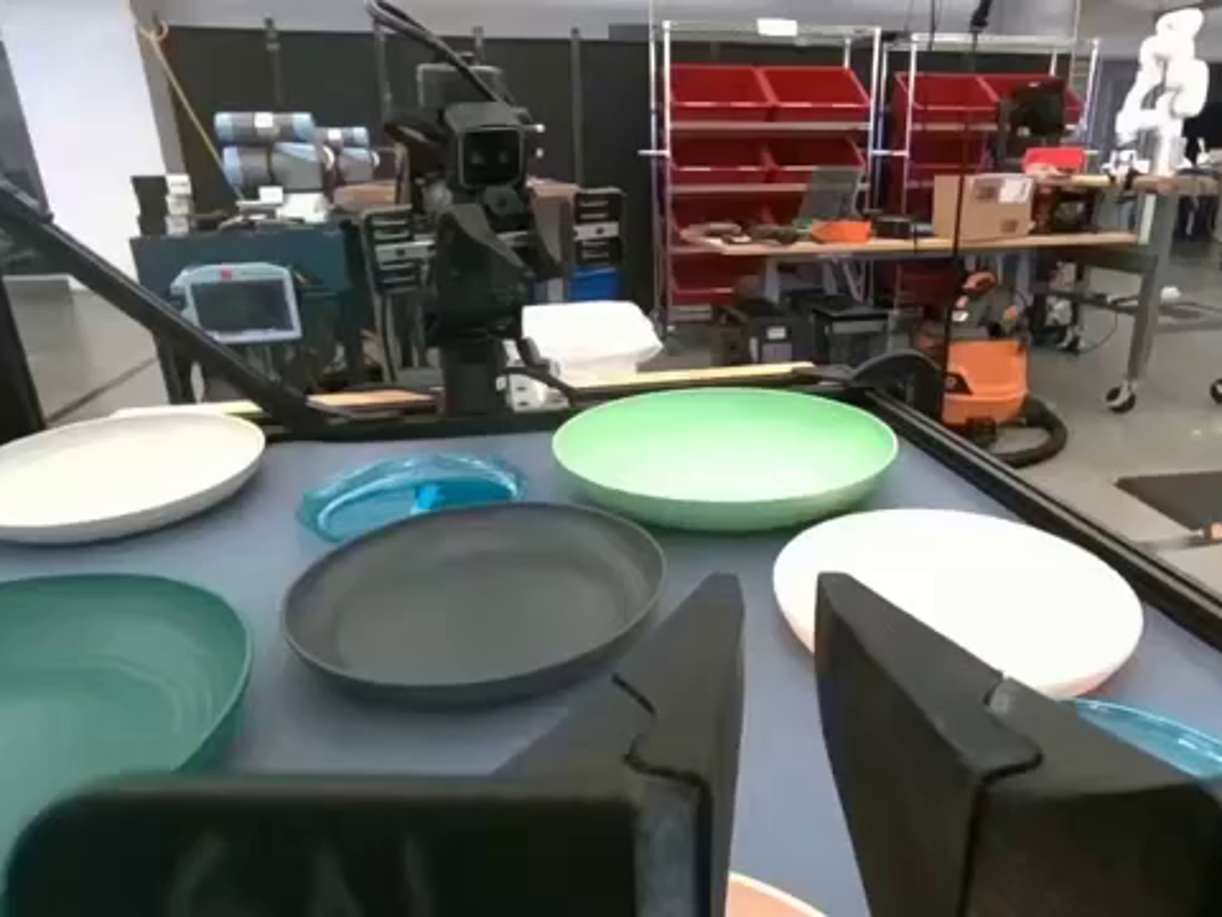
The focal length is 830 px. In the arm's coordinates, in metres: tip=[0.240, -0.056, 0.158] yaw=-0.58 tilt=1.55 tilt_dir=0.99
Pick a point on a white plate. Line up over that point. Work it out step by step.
White plate: pixel (991, 582)
Going straight down, the gripper lands: below the image
Error right in the image ~ 0.156 m
Error up in the image ~ 0.310 m
Image right, in the arm's axes = (cos(yaw), sin(yaw)) = (cos(-0.58), sin(-0.58)) = (0.836, -0.548)
Image up, in the arm's axes = (-sin(yaw), cos(yaw)) = (0.548, 0.836)
Move = error right * image right + error up * image up = 0.156 * (0.836, -0.548) + 0.310 * (0.548, 0.836) = (0.300, 0.174) m
Goal = tip + move = (0.240, -0.056) + (0.300, 0.174) = (0.540, 0.118) m
Length of the move = sqrt(0.300**2 + 0.174**2) = 0.347 m
Lined up before moving (within 0.02 m)? 0.347 >= 0.02, so no
